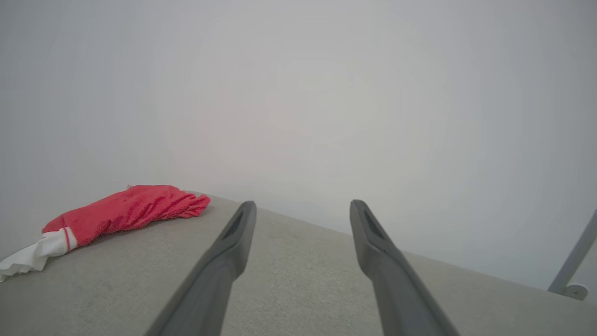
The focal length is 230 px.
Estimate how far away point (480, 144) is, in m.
0.45
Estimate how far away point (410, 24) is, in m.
0.43
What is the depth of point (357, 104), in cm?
51.8
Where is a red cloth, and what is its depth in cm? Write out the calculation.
Pixel: (143, 204)
Edge pixels: (120, 192), (129, 229)
Size in pixels = √((129 − 120)² + (229 − 192)²) = 38 px
Real size ≈ 7.6 cm
Depth = focal length × real size / size in pixels = 230 × 7.6 / 38 = 46.0 cm
